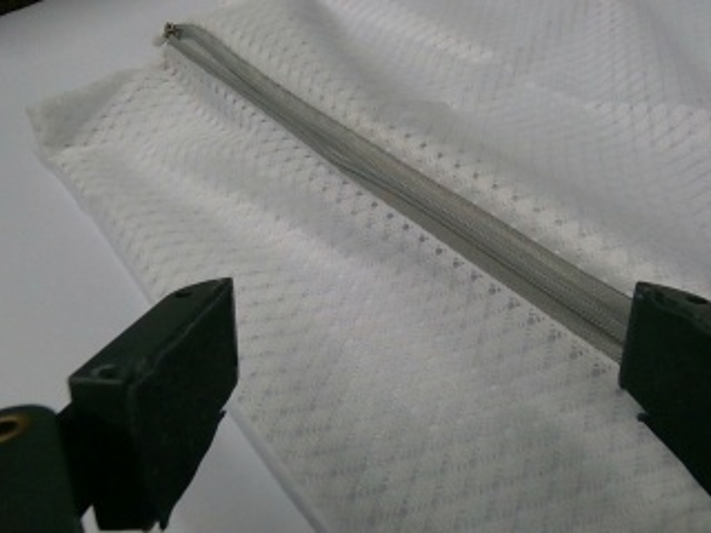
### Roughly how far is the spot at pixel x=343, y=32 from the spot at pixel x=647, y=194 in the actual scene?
About 0.169 m

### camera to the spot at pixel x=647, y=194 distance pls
About 0.157 m

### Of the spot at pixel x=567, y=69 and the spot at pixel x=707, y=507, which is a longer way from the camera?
The spot at pixel x=567, y=69

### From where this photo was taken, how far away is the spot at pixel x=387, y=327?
About 0.140 m

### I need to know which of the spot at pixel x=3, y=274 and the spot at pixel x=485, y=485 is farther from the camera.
The spot at pixel x=3, y=274

